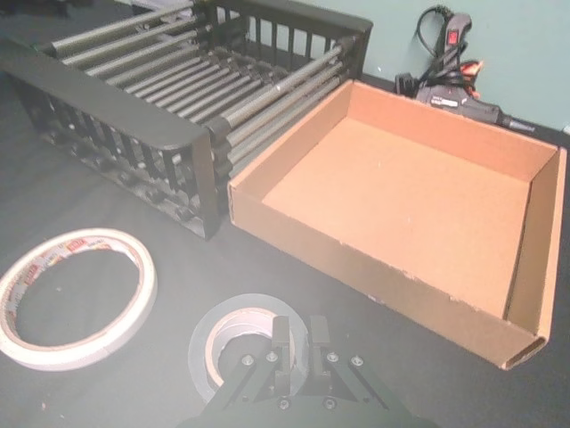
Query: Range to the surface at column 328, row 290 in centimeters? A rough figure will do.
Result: 23
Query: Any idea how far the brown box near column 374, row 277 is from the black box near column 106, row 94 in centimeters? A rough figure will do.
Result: 20
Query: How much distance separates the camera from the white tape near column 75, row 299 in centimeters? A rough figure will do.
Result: 22
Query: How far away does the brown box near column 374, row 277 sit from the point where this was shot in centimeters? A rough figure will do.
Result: 21
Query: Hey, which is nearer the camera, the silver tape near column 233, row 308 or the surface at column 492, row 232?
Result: silver tape near column 233, row 308
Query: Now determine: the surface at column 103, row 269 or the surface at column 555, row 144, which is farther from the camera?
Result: surface at column 555, row 144
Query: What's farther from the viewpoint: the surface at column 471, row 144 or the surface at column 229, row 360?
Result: surface at column 471, row 144
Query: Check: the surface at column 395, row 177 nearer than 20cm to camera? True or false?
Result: False
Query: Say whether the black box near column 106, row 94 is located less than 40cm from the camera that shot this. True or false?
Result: True
